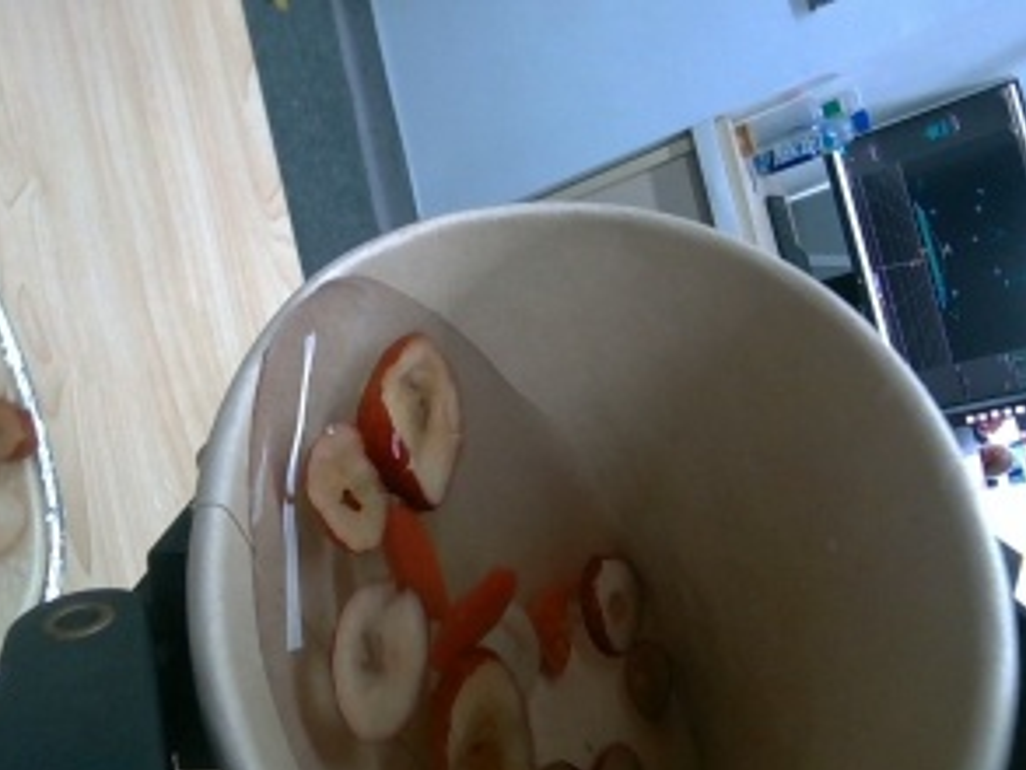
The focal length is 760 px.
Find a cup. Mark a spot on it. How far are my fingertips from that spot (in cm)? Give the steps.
Where the fingertips would meet: at (541, 464), depth: about 11.2 cm
Cup: at (793, 526), depth: about 9.6 cm
Ahead = object depth - fingertip depth = 9.6 - 11.2 = -1.6 cm
Right of the fingertips: about 3.1 cm
Down from the fingertips: about 0.7 cm
Total distance = sqrt(ahead^2 + right^2 + down^2) = sqrt((-1.6)^2 + 3.1^2 + 0.7^2) = 3.6 cm
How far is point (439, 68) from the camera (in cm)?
161.1
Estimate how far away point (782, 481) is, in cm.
9.8
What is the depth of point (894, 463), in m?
0.083
